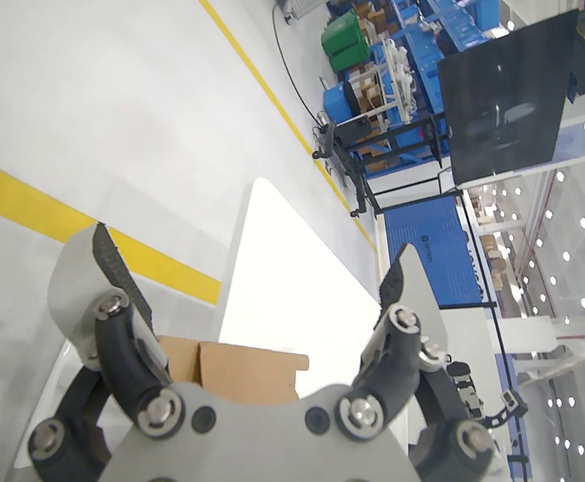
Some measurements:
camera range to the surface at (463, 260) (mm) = 3370
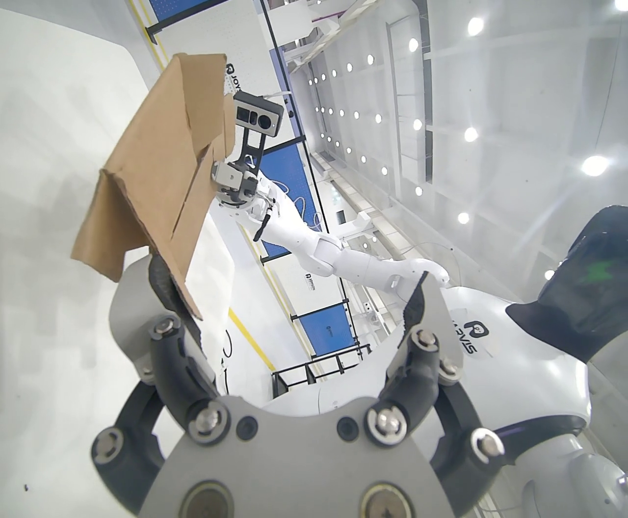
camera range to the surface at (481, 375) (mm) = 341
